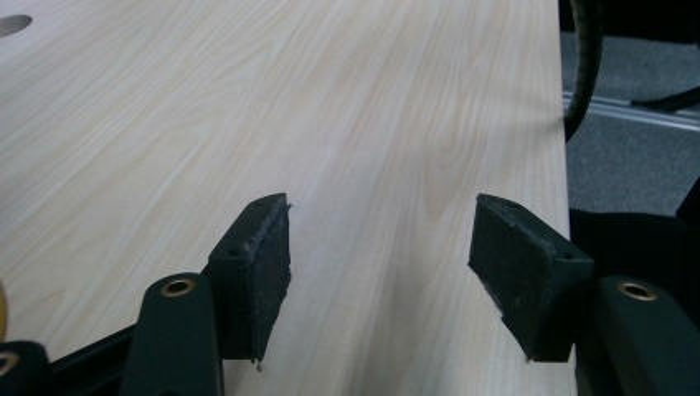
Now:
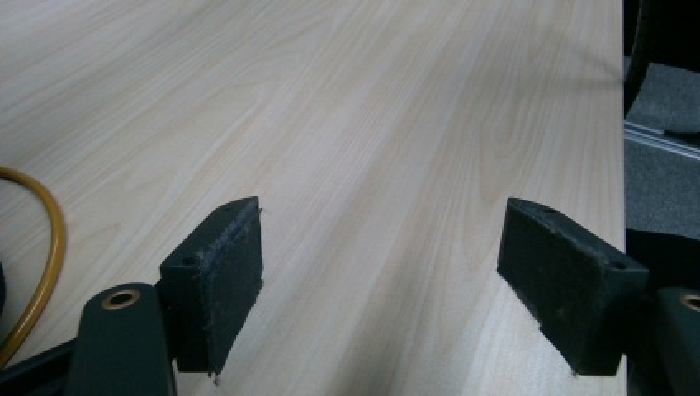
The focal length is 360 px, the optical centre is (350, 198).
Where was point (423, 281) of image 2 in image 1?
[372, 307]
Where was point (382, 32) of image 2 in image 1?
[323, 51]
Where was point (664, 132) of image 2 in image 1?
[631, 103]
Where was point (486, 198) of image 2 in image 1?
[432, 212]
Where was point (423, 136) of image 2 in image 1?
[367, 155]
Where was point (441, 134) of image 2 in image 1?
[385, 151]
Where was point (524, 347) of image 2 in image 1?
[475, 363]
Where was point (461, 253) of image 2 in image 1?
[409, 273]
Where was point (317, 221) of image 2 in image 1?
hidden
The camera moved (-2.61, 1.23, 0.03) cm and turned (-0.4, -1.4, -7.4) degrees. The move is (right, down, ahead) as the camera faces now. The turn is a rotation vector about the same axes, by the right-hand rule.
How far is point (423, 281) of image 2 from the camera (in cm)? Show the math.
Match in image 1: (372, 307)
Lens distortion: small
Without the rotation = (372, 307) rotated by (0.4, 1.4, 7.4) degrees = (367, 307)
Parallax in x = 367 - 423 = -56 px
Pixels from centre = 367 - 350 = 17 px
Depth = (focal length * move right - pixels from centre * move ahead) / parallax = (360 * (-2.61) - 17 * 0.03) / (-56) = (-939.6 - 0.51) / (-56) = -940.11 / (-56) = 16.8 cm
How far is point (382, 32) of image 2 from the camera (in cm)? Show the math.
Match in image 1: (323, 51)
Lens distortion: small
Without the rotation = (323, 51) rotated by (0.4, 1.4, 7.4) degrees = (351, 47)
Parallax in x = 351 - 382 = -31 px
Pixels from centre = 351 - 350 = 1 px
Depth = (focal length * move right - pixels from centre * move ahead) / parallax = (360 * (-2.61) - 1 * 0.03) / (-31) = (-939.6 - 0.03) / (-31) = -939.63 / (-31) = 30.3 cm
